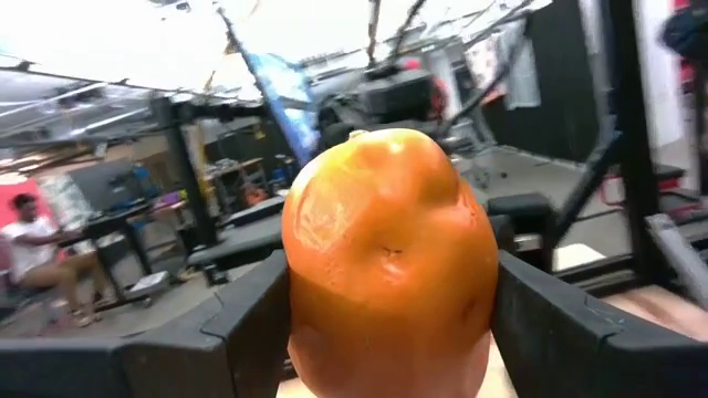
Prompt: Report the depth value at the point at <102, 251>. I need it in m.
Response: 3.7

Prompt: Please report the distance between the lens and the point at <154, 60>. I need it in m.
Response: 3.9

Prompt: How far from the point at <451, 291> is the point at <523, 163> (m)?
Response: 4.9

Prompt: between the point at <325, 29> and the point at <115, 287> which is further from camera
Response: point at <325, 29>

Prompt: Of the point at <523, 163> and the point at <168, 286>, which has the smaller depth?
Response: point at <168, 286>

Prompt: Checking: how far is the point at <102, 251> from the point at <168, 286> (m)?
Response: 0.8

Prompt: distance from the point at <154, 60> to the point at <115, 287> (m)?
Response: 2.5

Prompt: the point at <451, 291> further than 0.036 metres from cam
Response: Yes

